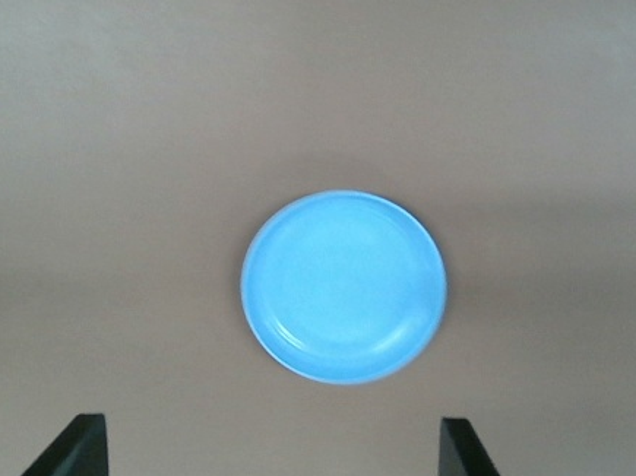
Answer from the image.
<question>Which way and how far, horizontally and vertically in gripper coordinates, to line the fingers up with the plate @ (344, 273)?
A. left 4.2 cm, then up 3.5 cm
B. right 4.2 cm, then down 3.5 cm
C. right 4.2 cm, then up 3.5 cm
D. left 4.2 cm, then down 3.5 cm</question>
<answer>B</answer>
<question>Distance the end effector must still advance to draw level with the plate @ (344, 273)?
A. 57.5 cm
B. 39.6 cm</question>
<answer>B</answer>
